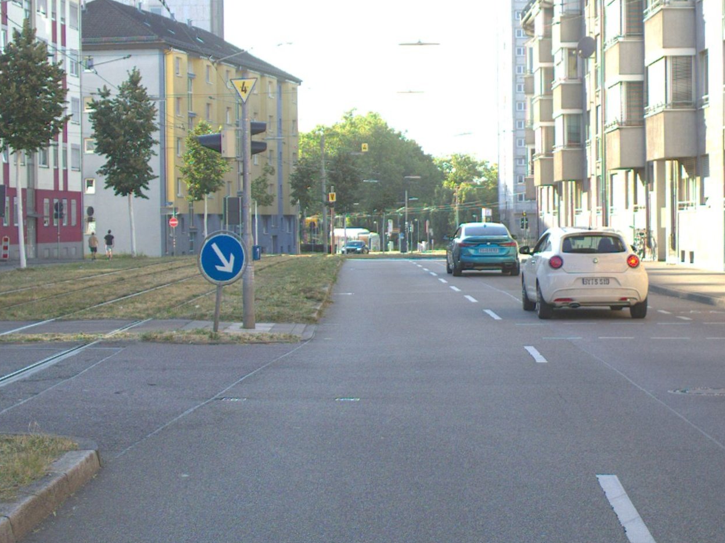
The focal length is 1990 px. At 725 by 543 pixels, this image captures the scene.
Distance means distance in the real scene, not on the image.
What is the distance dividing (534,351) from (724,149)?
29798 millimetres

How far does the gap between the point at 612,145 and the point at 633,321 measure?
47.4 m

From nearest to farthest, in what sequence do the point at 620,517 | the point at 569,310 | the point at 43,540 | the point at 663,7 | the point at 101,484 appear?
1. the point at 43,540
2. the point at 620,517
3. the point at 101,484
4. the point at 569,310
5. the point at 663,7

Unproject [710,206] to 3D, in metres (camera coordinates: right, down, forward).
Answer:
(9.50, -1.75, 54.09)

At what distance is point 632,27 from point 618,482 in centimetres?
5519

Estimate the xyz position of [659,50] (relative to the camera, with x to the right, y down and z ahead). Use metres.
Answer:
(9.39, -6.95, 62.87)

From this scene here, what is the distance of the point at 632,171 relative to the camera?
7205cm

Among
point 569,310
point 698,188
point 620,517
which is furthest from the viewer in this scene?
point 698,188

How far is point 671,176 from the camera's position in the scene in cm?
6219

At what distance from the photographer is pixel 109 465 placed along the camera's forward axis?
1164 centimetres

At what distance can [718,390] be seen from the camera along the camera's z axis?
17471mm

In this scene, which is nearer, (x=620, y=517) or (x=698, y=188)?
(x=620, y=517)

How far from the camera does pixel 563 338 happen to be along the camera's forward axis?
2546cm

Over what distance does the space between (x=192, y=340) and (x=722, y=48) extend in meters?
30.9

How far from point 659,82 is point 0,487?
179 feet

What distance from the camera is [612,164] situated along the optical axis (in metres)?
77.1

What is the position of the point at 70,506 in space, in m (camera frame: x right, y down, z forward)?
(-1.49, 1.19, 10.21)

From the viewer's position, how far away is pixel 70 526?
9.73 meters

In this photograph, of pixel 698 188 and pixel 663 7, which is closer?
pixel 698 188

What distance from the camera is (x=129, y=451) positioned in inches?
505

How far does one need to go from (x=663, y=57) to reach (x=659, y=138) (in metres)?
2.57

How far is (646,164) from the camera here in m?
63.0
